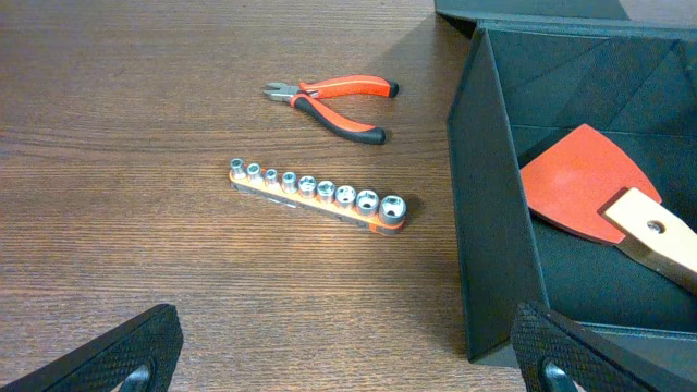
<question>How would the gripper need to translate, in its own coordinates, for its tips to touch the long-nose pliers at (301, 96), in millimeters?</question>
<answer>Left by 39 millimetres, then up by 19 millimetres, then forward by 220 millimetres</answer>
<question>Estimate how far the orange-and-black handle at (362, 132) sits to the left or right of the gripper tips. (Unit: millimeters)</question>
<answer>Right by 10 millimetres</answer>
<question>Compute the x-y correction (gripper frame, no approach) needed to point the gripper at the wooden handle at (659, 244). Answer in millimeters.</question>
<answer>Right by 182 millimetres, then down by 43 millimetres</answer>
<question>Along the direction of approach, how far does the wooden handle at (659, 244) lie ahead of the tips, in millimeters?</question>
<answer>101 millimetres</answer>
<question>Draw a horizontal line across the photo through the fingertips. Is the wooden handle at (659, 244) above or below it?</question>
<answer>Above</answer>
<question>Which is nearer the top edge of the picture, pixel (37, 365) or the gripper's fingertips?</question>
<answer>The gripper's fingertips</answer>
